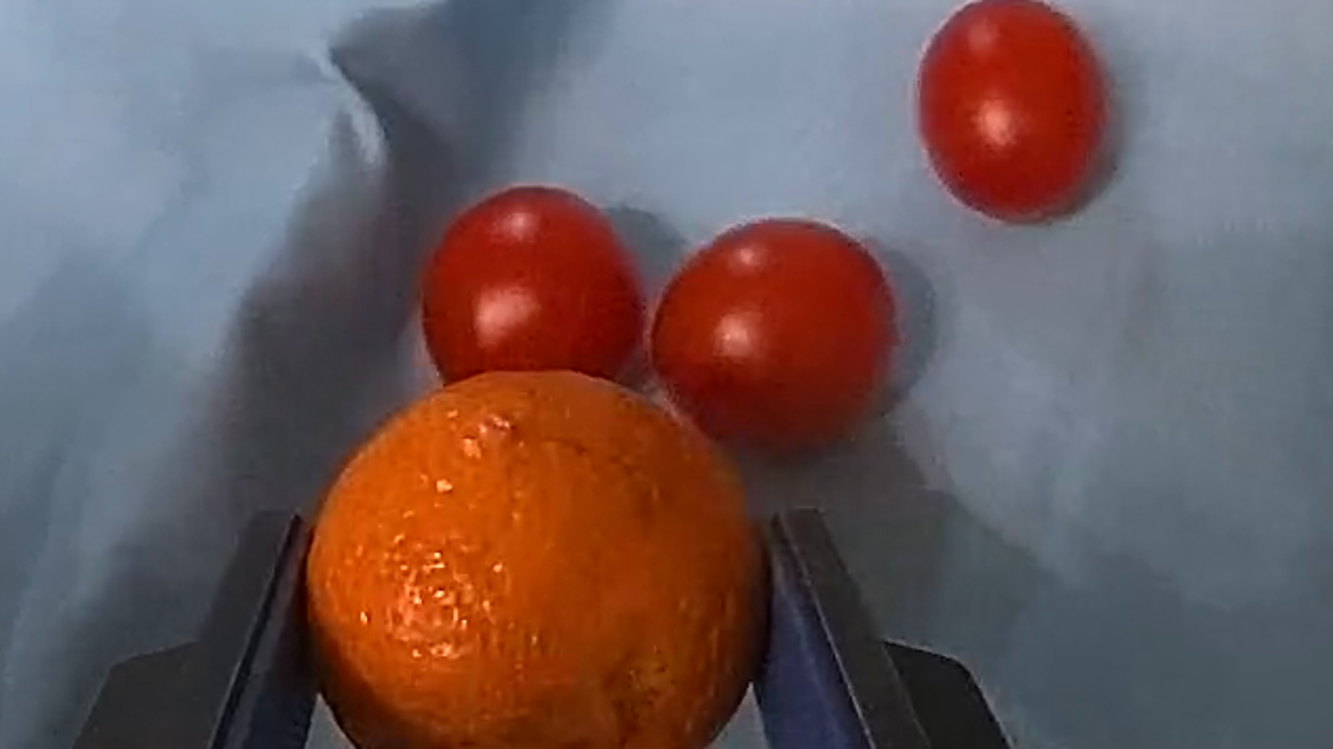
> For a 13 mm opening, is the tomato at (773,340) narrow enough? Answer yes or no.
no
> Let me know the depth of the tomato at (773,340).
14.6 cm
